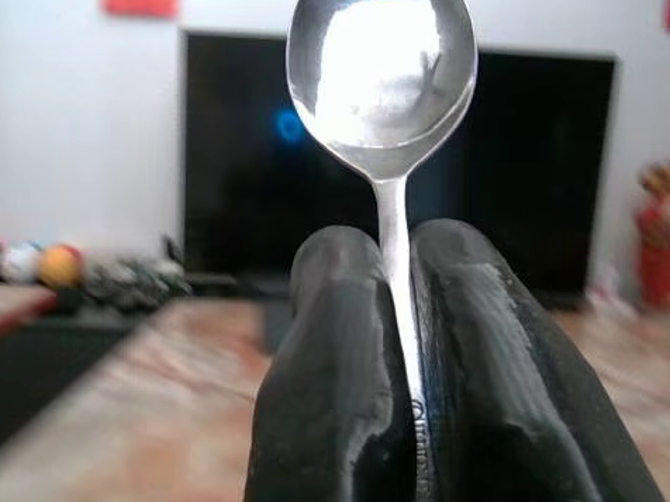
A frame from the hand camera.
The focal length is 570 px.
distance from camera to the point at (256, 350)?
66.5 cm
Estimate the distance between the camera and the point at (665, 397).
57.6 cm
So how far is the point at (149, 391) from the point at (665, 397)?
51.7 cm
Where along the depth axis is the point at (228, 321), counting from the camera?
79.6 cm
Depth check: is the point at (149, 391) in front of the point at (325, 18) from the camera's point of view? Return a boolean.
False
